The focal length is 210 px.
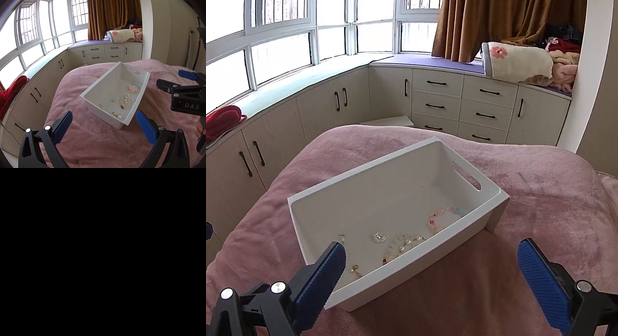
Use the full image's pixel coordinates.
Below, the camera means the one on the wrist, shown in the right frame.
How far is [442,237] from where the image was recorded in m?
0.24

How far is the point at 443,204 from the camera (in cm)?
39.7

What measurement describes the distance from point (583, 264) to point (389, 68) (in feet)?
4.93

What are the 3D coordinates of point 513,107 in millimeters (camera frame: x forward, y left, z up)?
(1216, -641, 398)

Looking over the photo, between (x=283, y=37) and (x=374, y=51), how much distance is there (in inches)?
39.59

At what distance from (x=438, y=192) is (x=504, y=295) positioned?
9.20 inches

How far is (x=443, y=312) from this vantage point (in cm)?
24.3

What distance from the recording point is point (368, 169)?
0.34 m

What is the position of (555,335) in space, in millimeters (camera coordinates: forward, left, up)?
(168, -188, -224)

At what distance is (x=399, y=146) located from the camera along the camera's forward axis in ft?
1.70

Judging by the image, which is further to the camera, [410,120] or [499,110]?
[410,120]

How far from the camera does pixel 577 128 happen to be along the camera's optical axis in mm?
905

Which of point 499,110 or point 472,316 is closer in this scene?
point 472,316

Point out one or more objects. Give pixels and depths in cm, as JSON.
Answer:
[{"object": "pink flower", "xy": [498, 52], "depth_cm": 105.7}]

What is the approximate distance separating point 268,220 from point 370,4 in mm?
2204

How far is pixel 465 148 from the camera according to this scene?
50.8cm

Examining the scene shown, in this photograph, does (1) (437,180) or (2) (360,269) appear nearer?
(2) (360,269)

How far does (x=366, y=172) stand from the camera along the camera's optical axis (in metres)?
0.34
